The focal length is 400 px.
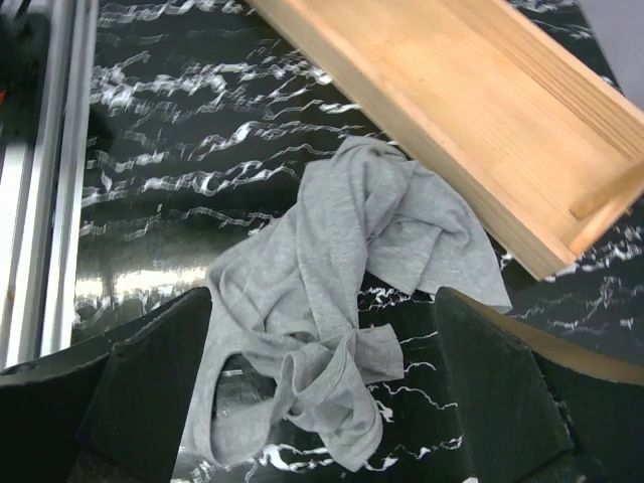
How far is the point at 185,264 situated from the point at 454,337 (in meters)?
0.333

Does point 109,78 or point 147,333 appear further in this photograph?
point 109,78

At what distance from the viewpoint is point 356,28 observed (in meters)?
0.533

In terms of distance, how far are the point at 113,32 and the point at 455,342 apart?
580 millimetres

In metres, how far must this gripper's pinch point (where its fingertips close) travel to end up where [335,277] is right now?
0.234

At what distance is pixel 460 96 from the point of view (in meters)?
0.507

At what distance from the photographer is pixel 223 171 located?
1.463ft

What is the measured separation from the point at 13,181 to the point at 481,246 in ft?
1.662

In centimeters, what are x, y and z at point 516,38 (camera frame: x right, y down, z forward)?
(25.2, -27.4, 51.6)

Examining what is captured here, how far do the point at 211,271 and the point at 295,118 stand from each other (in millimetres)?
217

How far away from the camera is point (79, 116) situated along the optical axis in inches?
17.93

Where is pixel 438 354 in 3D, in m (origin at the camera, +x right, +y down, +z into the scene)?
(0.113, 0.109, 0.394)

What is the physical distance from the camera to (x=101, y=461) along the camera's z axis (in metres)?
0.078

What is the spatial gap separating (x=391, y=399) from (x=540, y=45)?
47.1 cm

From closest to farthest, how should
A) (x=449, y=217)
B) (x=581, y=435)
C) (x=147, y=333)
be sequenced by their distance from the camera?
1. (x=581, y=435)
2. (x=147, y=333)
3. (x=449, y=217)

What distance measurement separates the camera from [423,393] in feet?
1.245

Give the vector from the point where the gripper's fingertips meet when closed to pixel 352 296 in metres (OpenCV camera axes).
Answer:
(0.027, 0.029, 0.226)

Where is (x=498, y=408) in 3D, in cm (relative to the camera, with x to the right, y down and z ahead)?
(4.3, 4.0, 9.7)

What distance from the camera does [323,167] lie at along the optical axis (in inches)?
15.84

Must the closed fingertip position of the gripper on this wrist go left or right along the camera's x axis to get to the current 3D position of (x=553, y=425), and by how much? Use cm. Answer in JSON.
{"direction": "right", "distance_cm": 4.5}

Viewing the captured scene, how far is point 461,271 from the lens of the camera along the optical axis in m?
0.408

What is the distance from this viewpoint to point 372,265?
1.347 ft

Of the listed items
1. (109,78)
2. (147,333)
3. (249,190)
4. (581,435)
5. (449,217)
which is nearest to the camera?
(581,435)

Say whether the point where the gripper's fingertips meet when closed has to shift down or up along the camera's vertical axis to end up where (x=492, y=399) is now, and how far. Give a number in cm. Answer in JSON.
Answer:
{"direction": "down", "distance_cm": 2.0}

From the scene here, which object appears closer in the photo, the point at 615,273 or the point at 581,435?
the point at 581,435

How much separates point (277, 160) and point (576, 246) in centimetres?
33.0

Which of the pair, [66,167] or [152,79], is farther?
[152,79]
